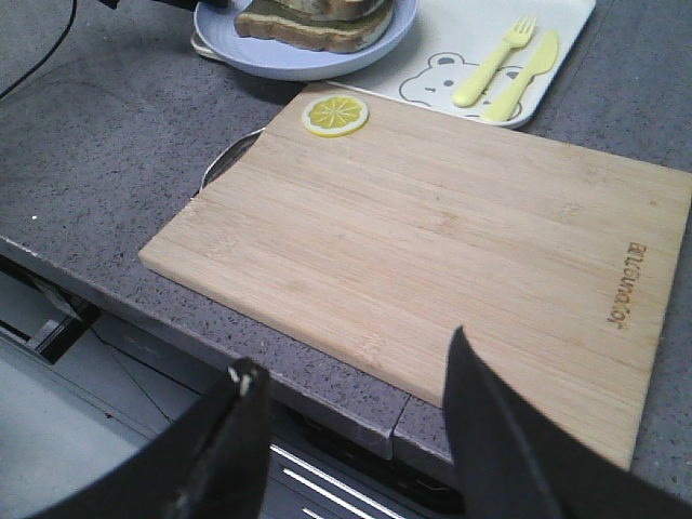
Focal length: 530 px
<question>If the jaws kept going straight ahead, would they pass within 3 cm of the cutting board at x=412, y=227?</question>
<answer>no</answer>
<question>How much more forward travel do the fingers need to be level with the cutting board at x=412, y=227?</question>
<answer>Along the tool axis, the cutting board at x=412, y=227 sits beyond the tool tip by 26.0 cm.</answer>
